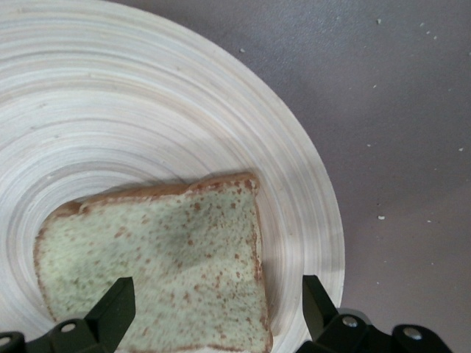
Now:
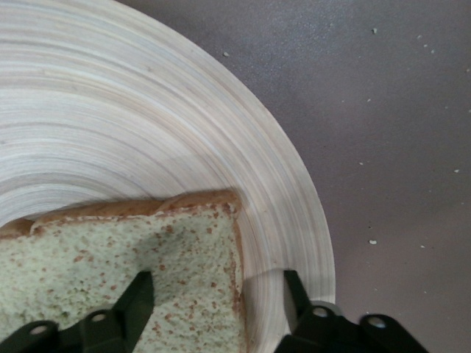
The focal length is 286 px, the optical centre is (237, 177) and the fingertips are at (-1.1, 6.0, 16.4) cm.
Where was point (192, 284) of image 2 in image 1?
[218, 256]
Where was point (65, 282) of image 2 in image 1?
[109, 254]
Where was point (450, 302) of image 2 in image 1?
[456, 273]
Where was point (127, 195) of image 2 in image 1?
[160, 178]
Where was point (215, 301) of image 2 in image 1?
[239, 271]
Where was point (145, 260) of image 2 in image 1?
[175, 236]
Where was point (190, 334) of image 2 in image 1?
[217, 301]
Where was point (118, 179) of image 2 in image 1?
[152, 164]
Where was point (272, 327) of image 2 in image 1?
[290, 292]
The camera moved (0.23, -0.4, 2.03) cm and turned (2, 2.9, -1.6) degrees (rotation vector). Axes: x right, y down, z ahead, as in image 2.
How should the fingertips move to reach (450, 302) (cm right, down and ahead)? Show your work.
In image 1: (456, 273)
Lens distortion: small
Without the rotation = (456, 273) rotated by (-2, -2.9, 1.6) degrees = (434, 286)
Disparity in x = 434 - 450 = -16 px
Pixels from centre = 434 - 237 = 197 px
Depth = (focal length * move right - pixels from centre * move ahead) / disparity = (286 * 0.23 - 197 * 2.03) / (-16) = (65.78 - 399.91) / (-16) = -334.13 / (-16) = 20.9 cm
Right of the camera: about 15.8 cm
Down from the camera: about 9.3 cm
From the fingertips = (right, down, depth) - fingertips = (15.8, 9.3, 20.9) - (-1.1, 6.0, 16.4) = (16.9, 3.3, 4.5) cm
Would closing now pinch that exact spot? no
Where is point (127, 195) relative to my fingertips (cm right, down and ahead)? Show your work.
In image 1: (160, 178)
Lens distortion: small
Without the rotation = (160, 178) rotated by (-2, -2.9, 1.6) degrees = (144, 186)
Disparity in x = 144 - 127 = 17 px
Pixels from centre = 144 - 237 = -93 px
Depth = (focal length * move right - pixels from centre * move ahead) / disparity = (286 * 0.23 - (-93) * 2.03) / 17 = (65.78 - (-188.79)) / 17 = 254.57 / 17 = 15.0 cm
Right of the camera = (x - centre x) * depth / focal length = (127 - 237) * 15.0 / 286 = -5.8 cm
Down from the camera = (y - centre y) * depth / focal length = (195 - 177) * 15.0 / 286 = 0.9 cm
From the fingertips = (right, down, depth) - fingertips = (-5.8, 0.9, 15.0) - (-1.1, 6.0, 16.4) = (-4.7, -5.1, -1.4) cm
Would closing now pinch that exact spot? no
